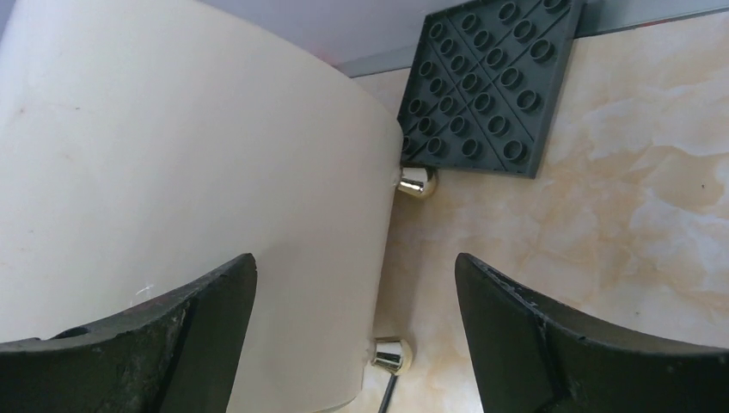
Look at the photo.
Q: Let me check the distance from pixel (193, 35) to pixel (474, 280). Report lengths in centimeters. No need to be exact.
A: 14
Q: If you measured from the camera, would pixel (474, 280) or pixel (636, 19) be closer?
A: pixel (474, 280)
Q: Estimate how far from the lens pixel (160, 317) is. Report lengths in centimeters. No need to be exact.
A: 8
